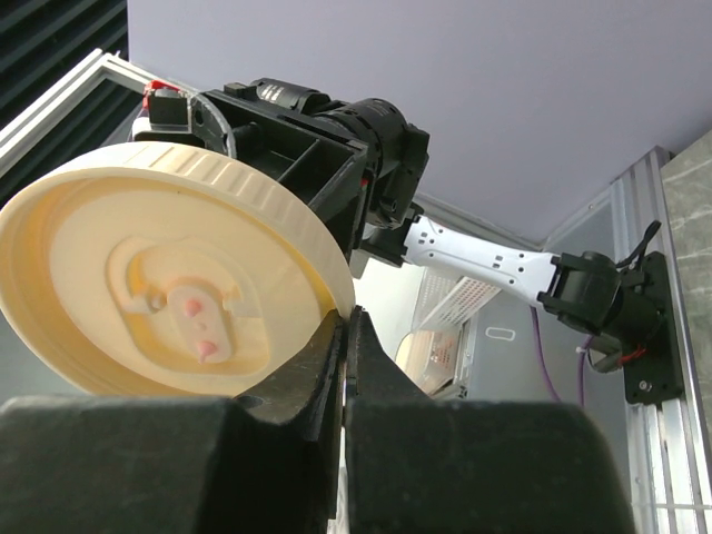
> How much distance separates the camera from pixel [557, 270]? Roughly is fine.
Maybe 0.51 m.
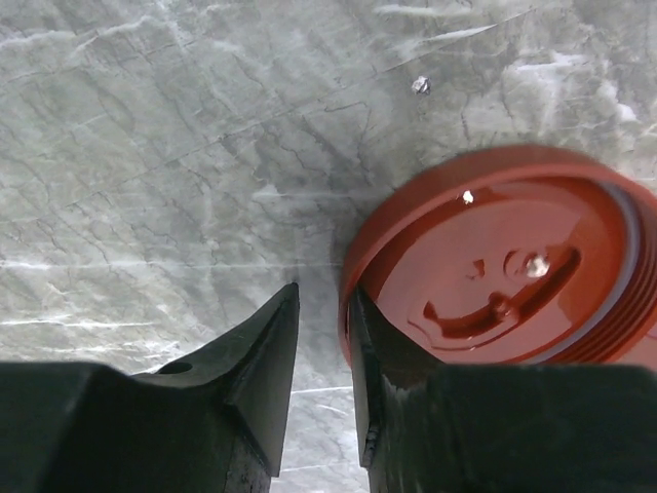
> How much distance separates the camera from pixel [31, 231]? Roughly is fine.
Maybe 0.13 m.
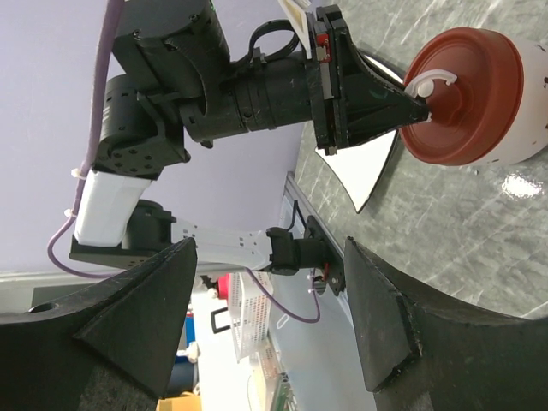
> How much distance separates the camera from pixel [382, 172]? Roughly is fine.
Maybe 0.50 m.
